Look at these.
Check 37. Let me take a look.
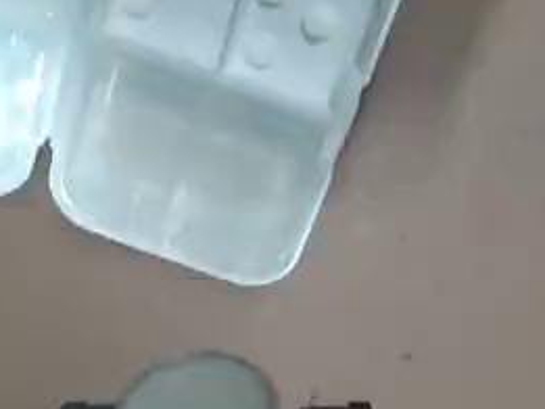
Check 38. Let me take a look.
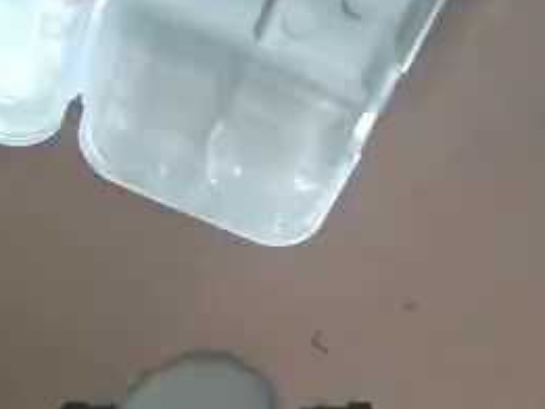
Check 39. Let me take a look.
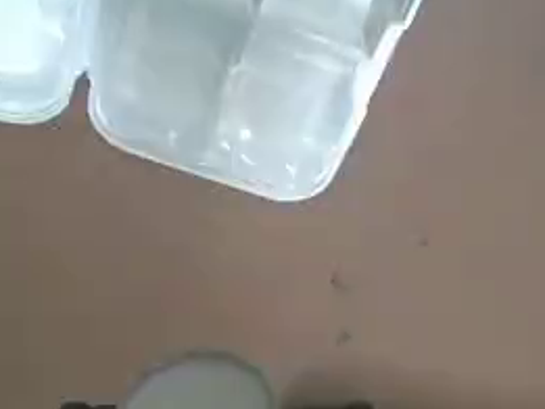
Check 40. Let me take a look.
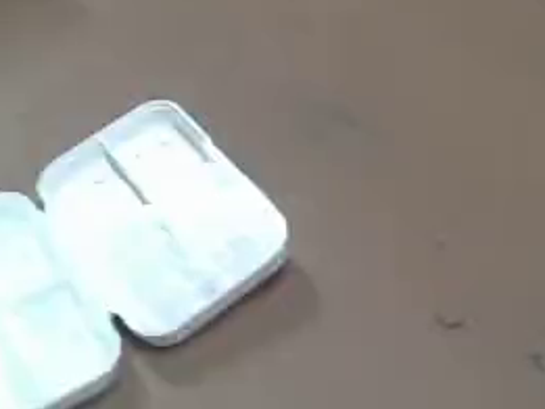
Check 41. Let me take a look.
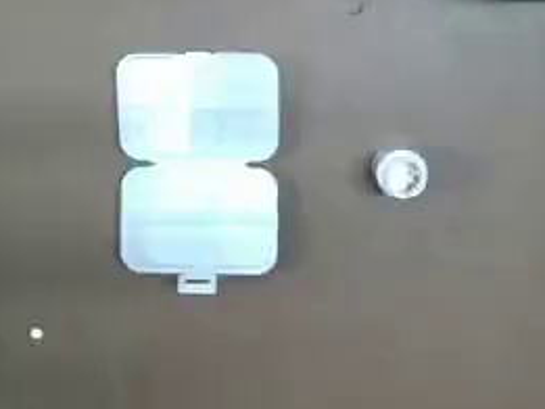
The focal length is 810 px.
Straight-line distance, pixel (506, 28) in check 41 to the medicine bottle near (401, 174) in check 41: 129 mm.
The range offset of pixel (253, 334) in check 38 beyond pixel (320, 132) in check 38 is 81 mm.
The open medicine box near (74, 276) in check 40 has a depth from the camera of 328 mm.
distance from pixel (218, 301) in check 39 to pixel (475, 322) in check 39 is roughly 103 mm
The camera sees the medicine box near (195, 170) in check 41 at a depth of 565 mm.
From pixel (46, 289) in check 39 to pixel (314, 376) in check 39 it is 120 mm.
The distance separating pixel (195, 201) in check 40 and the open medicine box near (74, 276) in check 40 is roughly 58 mm.
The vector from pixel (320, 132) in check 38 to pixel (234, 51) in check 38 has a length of 32 mm.
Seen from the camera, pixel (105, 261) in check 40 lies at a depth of 330 mm.
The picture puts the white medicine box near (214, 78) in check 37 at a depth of 211 mm.
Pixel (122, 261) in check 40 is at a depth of 328 mm.
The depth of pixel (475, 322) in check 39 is 326 mm.
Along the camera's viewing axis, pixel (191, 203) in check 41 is 569 mm out.
